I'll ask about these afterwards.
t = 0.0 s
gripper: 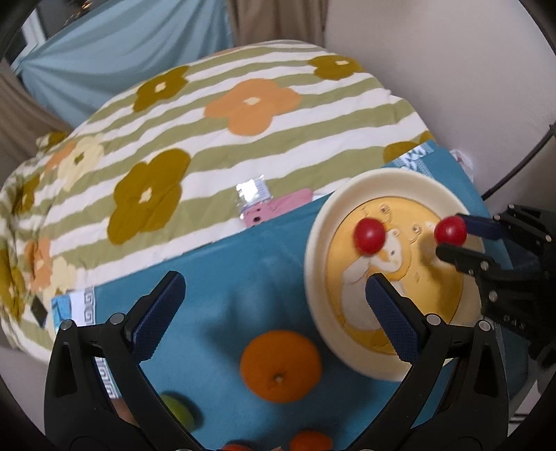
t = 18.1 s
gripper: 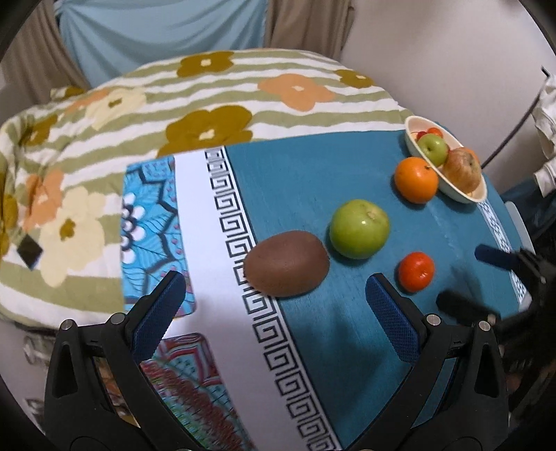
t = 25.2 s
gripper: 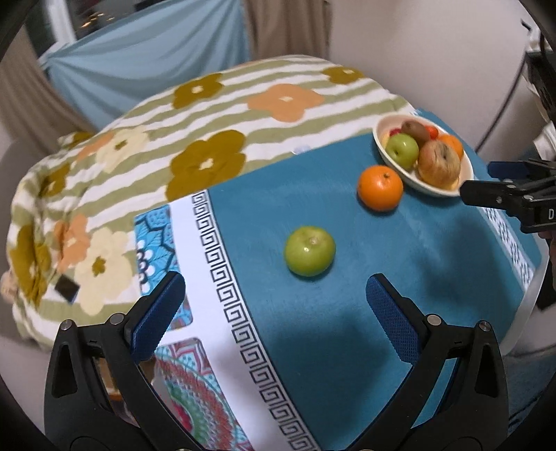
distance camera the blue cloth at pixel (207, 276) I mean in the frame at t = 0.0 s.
Somewhere near 19.3 centimetres.
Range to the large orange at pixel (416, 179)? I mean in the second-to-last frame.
Approximately 20.4 centimetres.
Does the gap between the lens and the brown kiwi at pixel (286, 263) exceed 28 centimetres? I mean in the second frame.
no
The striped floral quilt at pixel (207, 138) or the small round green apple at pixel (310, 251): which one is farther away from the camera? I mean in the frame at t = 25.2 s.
I think the striped floral quilt.
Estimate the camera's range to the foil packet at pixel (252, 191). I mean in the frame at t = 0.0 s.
It's 44.5 centimetres away.
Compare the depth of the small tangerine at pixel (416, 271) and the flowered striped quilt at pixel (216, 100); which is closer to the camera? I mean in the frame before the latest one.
Going with the small tangerine.
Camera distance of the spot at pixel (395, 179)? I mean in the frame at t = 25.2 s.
It's about 23.0 centimetres away.
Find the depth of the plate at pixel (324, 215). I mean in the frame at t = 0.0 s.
Close to 17.3 centimetres.
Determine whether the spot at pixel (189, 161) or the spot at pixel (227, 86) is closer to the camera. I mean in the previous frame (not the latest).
I'd say the spot at pixel (189, 161).
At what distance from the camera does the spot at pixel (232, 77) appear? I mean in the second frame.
About 70.2 centimetres from the camera.
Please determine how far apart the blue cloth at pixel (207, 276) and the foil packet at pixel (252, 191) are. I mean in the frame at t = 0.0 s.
Straight line: 27.5 centimetres.
